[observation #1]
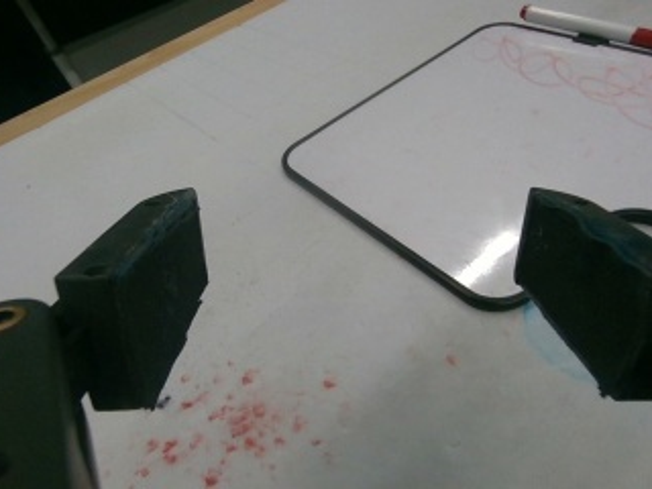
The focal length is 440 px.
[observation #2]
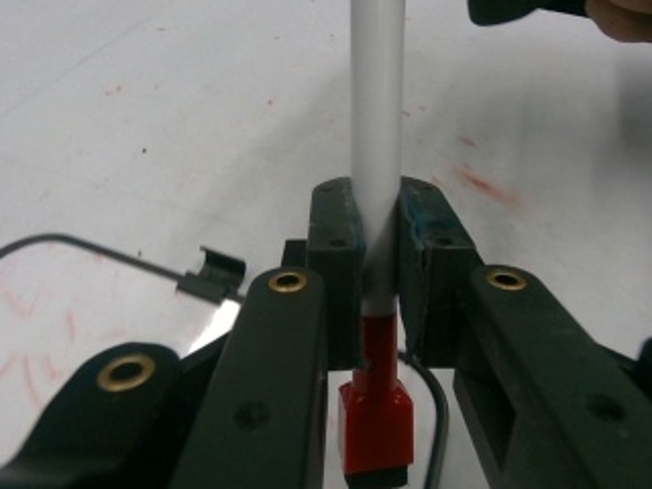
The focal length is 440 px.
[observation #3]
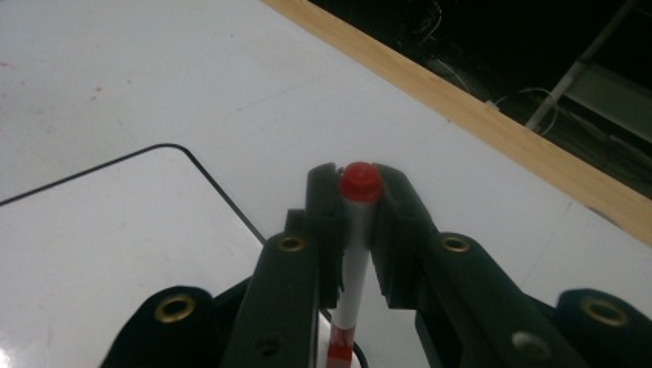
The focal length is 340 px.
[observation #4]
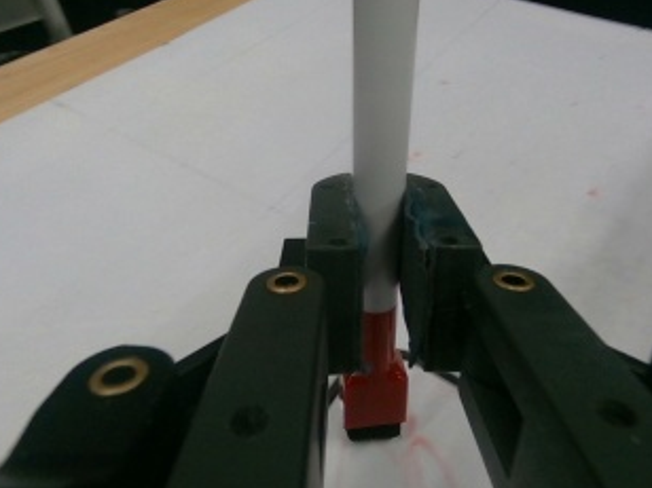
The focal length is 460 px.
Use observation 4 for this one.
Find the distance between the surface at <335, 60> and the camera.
Roughly 28.3 centimeters.
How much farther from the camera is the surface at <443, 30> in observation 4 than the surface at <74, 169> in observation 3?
9.4 centimeters.
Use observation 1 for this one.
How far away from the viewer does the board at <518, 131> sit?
Roughly 23.2 centimeters.
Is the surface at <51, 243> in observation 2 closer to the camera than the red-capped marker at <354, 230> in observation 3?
No.
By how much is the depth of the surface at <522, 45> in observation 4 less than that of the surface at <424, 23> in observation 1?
5.7 centimeters.
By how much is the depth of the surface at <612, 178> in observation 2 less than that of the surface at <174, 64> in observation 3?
10.2 centimeters.
